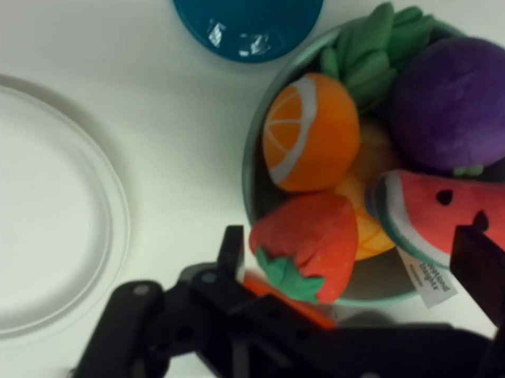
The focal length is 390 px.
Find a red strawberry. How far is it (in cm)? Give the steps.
Location: (310, 237)
Edge pixels: (303, 196), (303, 301)
Size in pixels = 301 - 196 = 105 px
Real size: about 4.9 cm
Distance from the camera = focal length * real size / size in pixels = 390 * 4.9 / 105 = 18.2 cm
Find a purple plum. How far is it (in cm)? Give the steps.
Location: (462, 102)
Edge pixels: (438, 169), (488, 40)
Size in pixels = sqrt((488 - 438)^2 + (169 - 40)^2) = 138 px
Real size: about 6.3 cm
Distance from the camera = focal length * real size / size in pixels = 390 * 6.3 / 138 = 17.8 cm
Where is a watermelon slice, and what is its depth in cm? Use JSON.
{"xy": [502, 215], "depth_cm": 16.8}
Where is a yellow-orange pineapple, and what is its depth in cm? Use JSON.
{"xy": [370, 238], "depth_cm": 20.8}
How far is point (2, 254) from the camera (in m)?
0.25
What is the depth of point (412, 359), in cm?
8.6
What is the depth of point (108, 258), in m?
0.27
